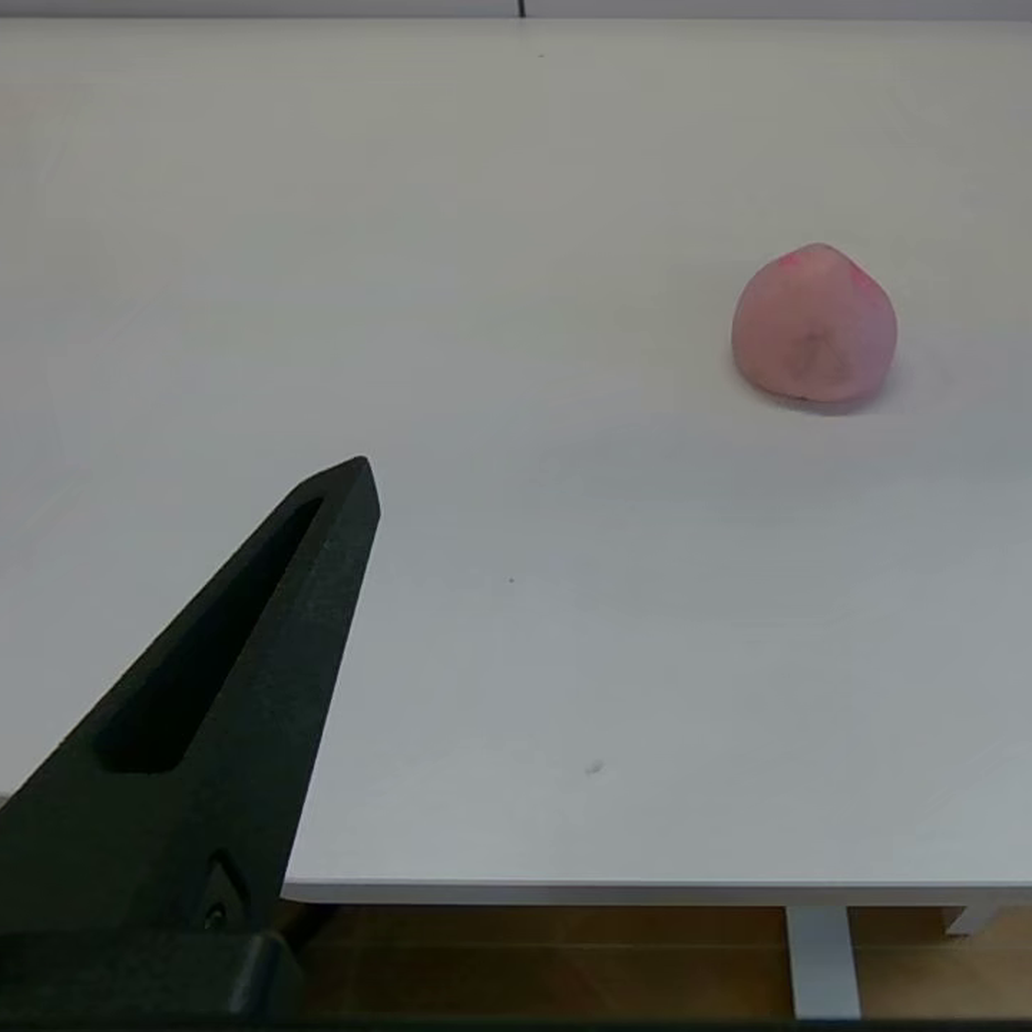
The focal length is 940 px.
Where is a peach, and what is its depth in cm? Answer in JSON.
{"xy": [816, 324], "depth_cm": 36.5}
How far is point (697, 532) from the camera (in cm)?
33.6
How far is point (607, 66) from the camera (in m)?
0.60
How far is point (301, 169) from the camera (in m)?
0.49
